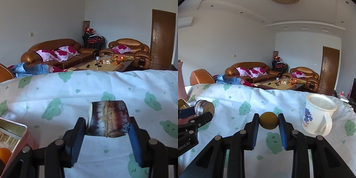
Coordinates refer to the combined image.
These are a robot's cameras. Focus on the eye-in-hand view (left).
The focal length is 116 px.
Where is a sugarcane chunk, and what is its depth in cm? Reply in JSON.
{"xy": [108, 118], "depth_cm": 10.1}
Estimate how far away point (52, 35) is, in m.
2.69
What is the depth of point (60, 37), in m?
2.97
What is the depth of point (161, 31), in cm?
335.7
